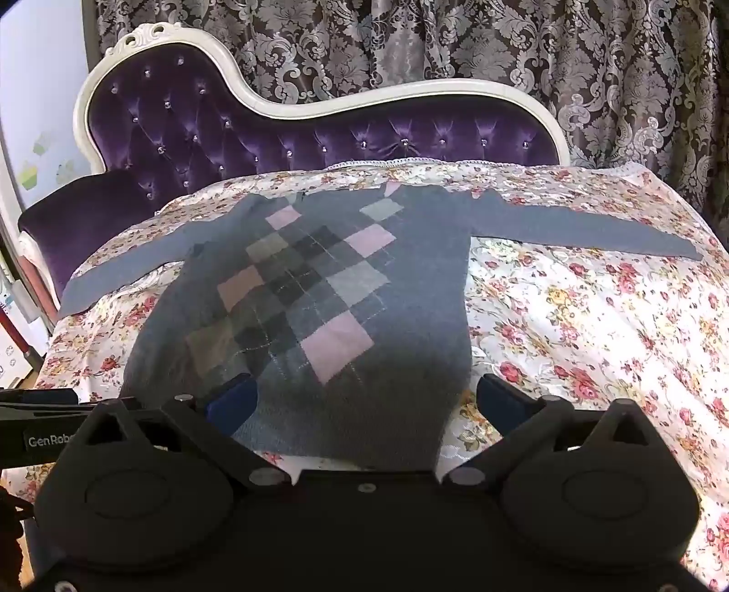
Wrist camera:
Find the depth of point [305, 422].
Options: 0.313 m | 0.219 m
0.219 m

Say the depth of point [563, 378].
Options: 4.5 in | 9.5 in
9.5 in

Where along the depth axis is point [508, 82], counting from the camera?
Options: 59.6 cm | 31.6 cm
59.6 cm

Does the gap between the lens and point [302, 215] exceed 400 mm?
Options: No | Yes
Yes

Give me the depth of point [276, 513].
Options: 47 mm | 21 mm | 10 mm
47 mm

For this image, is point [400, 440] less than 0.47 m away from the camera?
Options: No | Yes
Yes

